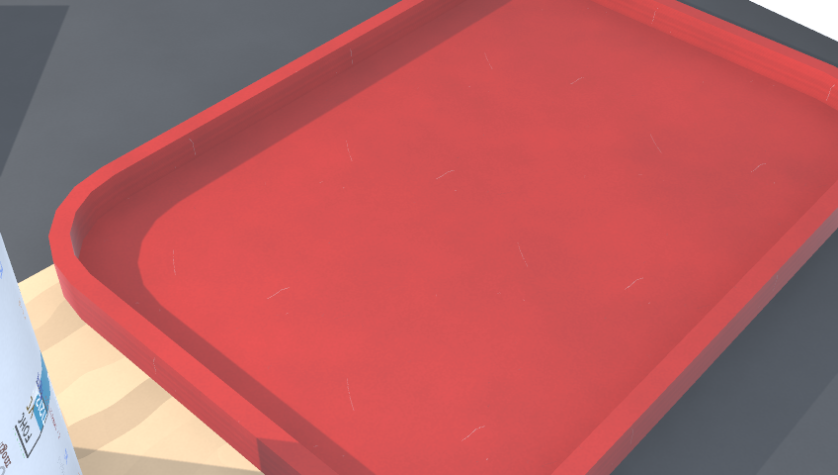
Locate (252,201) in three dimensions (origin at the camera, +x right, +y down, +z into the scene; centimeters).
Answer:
(-5.5, -1.2, 35.3)

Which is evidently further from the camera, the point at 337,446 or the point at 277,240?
the point at 277,240

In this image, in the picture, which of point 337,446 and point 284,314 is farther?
point 284,314

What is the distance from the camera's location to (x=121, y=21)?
0.441 m

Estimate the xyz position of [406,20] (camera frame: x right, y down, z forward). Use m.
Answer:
(-0.005, -0.085, 0.423)

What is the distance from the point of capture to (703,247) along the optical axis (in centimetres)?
33.9

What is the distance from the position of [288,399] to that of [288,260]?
0.178 ft

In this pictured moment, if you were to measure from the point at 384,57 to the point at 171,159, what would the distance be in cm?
9.9

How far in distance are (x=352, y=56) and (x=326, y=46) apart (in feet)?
0.040

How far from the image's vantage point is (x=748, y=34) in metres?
0.410

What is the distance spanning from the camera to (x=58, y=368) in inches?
11.95

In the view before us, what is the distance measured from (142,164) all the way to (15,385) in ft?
0.491

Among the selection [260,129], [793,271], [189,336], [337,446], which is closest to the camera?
[337,446]

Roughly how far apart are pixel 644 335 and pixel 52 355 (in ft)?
0.557

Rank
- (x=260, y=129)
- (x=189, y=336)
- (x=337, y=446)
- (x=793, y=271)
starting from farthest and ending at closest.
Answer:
(x=260, y=129), (x=793, y=271), (x=189, y=336), (x=337, y=446)

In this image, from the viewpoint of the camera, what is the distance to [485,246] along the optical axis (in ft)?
1.110

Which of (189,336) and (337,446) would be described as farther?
(189,336)

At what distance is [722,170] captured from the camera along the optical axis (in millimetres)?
368

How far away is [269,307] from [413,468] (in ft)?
0.232

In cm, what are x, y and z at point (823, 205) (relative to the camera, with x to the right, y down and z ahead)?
(12.7, -1.0, 33.7)

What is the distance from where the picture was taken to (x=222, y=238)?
339 mm

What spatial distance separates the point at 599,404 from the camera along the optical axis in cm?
29.3

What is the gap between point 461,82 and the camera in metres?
0.404
